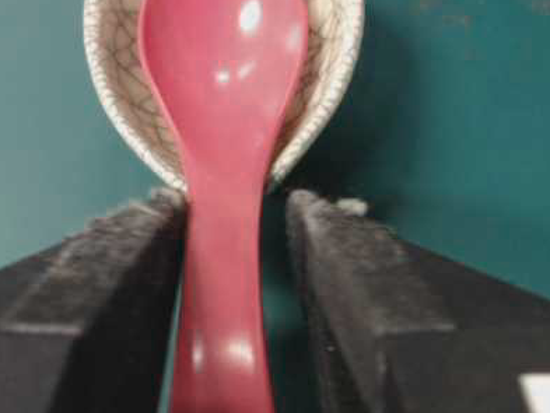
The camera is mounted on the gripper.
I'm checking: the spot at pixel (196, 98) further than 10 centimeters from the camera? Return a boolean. true
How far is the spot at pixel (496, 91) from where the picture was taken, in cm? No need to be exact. Estimated at 22 centimeters.
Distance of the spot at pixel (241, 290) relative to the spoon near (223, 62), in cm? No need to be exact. About 6 centimeters apart.
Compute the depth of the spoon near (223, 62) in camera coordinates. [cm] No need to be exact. The camera is 20 centimeters from the spoon near (223, 62).
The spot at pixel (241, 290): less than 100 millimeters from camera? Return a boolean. false
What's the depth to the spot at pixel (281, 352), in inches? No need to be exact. I'd say 7 inches.
